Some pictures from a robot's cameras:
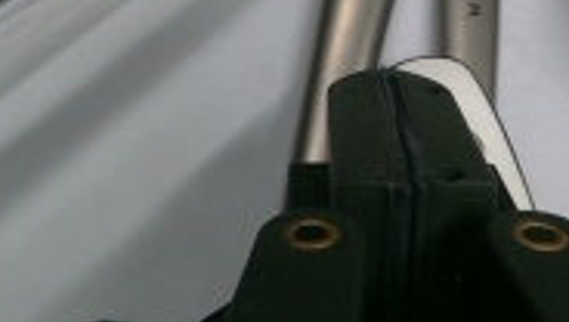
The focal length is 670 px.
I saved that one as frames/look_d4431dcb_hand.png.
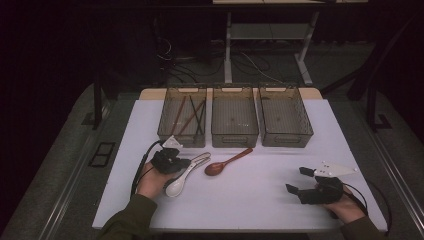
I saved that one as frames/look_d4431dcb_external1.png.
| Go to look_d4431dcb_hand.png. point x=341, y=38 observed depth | 12 centimeters |
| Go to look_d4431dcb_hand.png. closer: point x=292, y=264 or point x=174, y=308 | Point x=292, y=264 |
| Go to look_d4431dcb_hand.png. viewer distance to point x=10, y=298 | 11 centimeters |
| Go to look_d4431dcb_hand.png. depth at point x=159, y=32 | 13 centimeters |
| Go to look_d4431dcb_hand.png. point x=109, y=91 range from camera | 12 centimeters |
